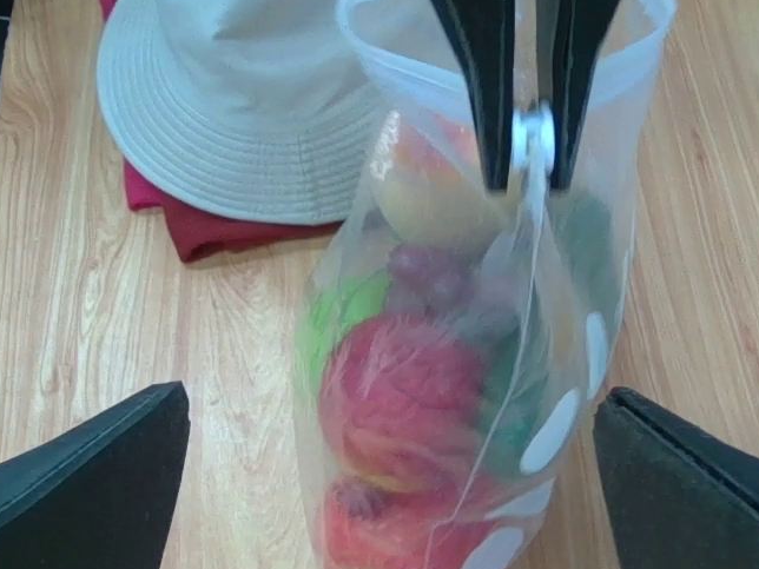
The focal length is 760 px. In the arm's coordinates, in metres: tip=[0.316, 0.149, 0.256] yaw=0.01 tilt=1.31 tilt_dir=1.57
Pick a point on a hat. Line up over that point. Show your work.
Hat: at (238, 97)
Going straight down, the gripper lands at: (363, 564)
Gap right in the picture ≈ -0.066 m
Gap up in the picture ≈ 0.209 m
Picture right, in the arm's axes = (cos(yaw), sin(yaw)) = (cos(0.01), sin(0.01)) = (1.000, 0.010)
Picture up, in the arm's axes = (-sin(yaw), cos(yaw)) = (-0.010, 1.000)
Move = gap right * picture right + gap up * picture up = -0.066 * (1.000, 0.010) + 0.209 * (-0.010, 1.000) = (-0.068, 0.208) m
New position = tip + move = (0.316, 0.149) + (-0.068, 0.208) = (0.248, 0.357) m
Distance to move = sqrt((-0.068)^2 + 0.208^2) = 0.219 m
Lined up to begin with (within 0.02 m)? 0.219 >= 0.02, so no
